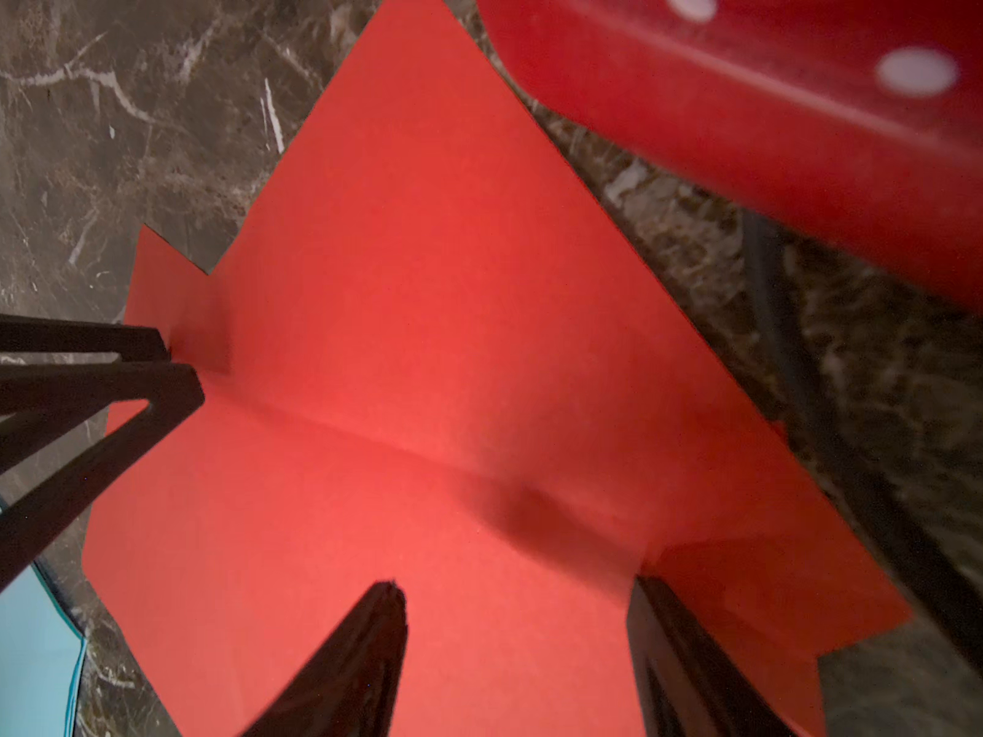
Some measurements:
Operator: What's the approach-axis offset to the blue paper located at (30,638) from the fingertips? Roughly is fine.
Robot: about 0.10 m
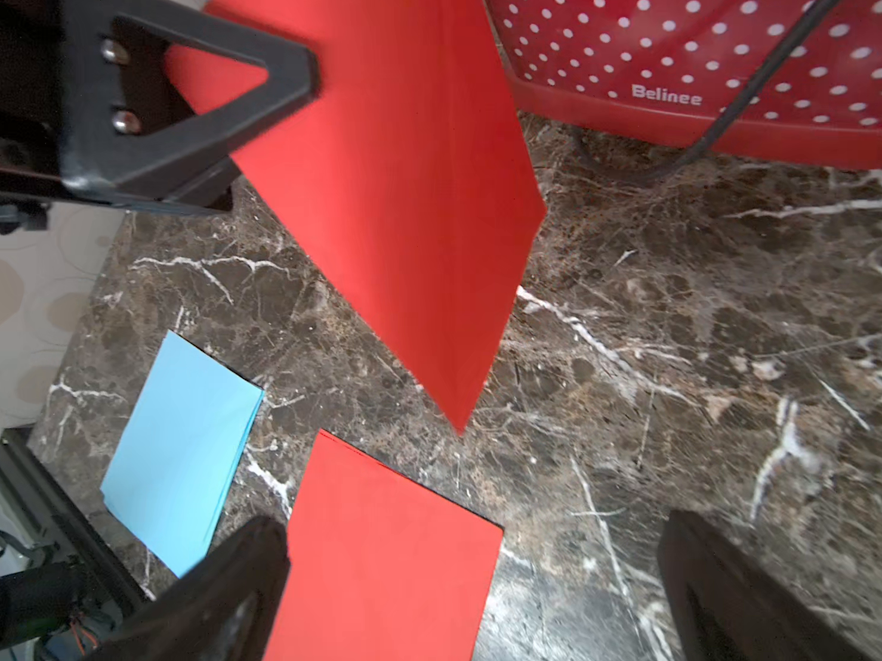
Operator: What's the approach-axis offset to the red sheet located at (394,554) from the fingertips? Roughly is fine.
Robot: about 0.14 m
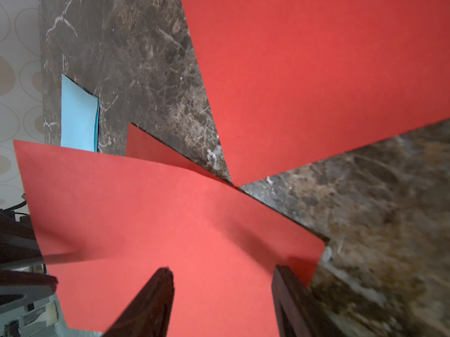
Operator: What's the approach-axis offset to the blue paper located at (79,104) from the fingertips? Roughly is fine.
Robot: about 0.24 m
